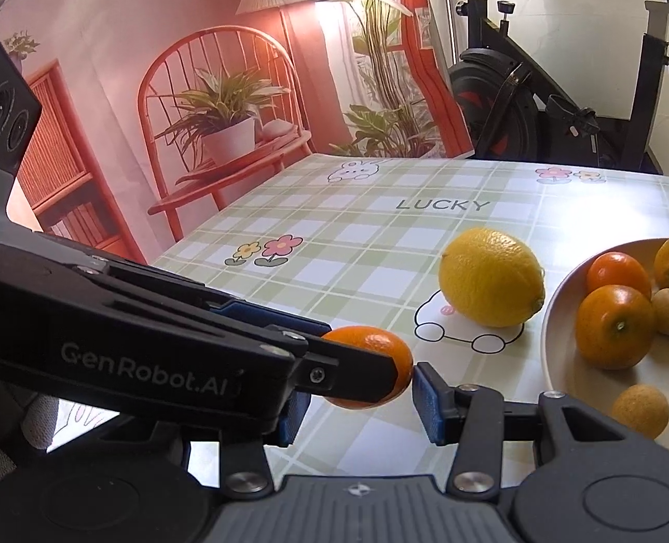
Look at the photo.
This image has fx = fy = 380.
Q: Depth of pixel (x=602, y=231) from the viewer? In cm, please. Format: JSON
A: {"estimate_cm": 25.6}
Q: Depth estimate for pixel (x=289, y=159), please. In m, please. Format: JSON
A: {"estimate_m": 0.960}
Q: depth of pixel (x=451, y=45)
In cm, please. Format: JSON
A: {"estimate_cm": 115.4}
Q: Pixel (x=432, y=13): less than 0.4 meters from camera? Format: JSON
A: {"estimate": false}
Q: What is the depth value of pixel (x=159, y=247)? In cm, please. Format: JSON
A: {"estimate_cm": 84.9}
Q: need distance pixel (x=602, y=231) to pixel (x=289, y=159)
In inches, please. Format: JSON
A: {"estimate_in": 32.2}
